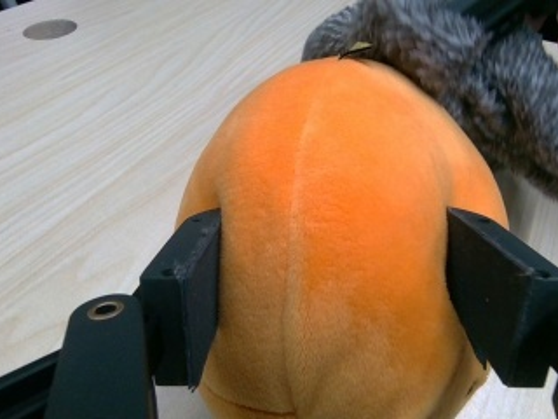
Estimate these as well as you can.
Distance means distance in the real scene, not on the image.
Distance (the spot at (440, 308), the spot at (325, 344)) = 27 millimetres
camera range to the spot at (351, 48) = 138 millimetres
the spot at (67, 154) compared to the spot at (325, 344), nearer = the spot at (325, 344)
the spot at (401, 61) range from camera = 128 millimetres
